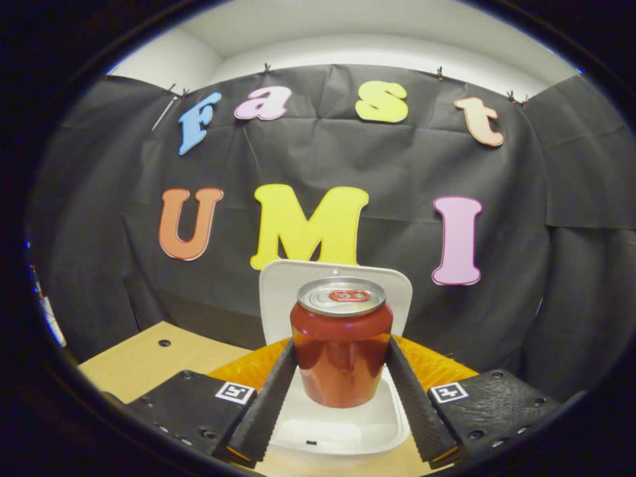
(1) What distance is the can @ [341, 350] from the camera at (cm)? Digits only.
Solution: 9.3
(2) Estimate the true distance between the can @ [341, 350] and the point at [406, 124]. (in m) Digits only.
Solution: 0.763
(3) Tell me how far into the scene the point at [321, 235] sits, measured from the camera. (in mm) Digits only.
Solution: 609
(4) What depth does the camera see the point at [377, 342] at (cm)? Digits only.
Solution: 9.8
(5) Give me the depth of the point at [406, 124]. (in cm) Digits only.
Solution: 58.1
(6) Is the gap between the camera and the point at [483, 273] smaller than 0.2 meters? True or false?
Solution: False
